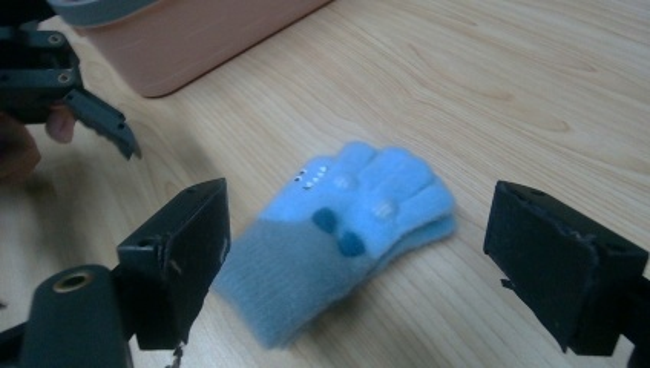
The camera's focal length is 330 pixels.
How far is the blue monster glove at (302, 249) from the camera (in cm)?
17.6
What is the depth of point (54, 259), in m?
0.214
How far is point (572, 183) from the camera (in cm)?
19.3
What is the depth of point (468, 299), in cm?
16.6
